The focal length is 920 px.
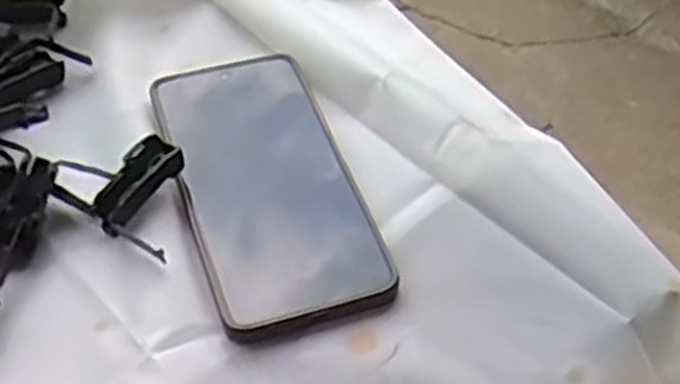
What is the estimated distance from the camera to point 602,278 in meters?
0.391

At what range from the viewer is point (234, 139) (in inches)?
18.02

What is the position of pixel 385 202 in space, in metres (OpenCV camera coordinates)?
(0.022, 0.005, 0.433)

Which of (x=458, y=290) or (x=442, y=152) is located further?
(x=442, y=152)

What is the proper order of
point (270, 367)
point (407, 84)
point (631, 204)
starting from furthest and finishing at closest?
point (631, 204) > point (407, 84) > point (270, 367)

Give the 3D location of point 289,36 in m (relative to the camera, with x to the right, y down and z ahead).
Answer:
(-0.027, -0.084, 0.503)

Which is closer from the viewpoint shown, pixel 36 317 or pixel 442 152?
pixel 36 317

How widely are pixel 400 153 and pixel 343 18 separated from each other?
0.118 metres

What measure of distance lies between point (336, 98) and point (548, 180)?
0.117 metres

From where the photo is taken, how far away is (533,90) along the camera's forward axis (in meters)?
1.403

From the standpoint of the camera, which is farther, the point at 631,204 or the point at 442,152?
the point at 631,204

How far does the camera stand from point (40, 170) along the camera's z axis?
1.385 ft

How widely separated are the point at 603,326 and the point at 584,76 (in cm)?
108.0

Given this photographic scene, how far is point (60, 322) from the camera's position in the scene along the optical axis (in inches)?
15.25

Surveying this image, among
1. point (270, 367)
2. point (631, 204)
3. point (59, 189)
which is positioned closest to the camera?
point (270, 367)

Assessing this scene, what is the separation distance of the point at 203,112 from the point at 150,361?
5.93 inches

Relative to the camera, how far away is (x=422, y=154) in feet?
1.456

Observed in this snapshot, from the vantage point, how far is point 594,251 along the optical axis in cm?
40.3

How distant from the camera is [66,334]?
0.383m

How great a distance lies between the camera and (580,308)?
38.1 centimetres

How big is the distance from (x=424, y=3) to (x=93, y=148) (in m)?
1.149

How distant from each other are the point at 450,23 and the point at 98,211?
3.794 ft

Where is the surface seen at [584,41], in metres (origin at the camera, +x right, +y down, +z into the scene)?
(0.390, -0.240, 1.462)
